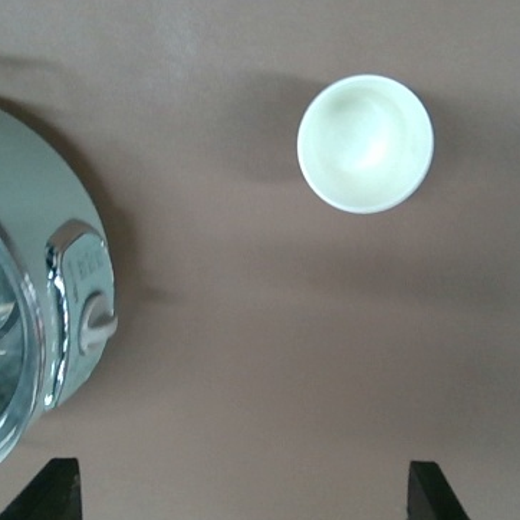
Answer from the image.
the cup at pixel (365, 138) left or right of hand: Right
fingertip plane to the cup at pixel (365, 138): 18.1 cm
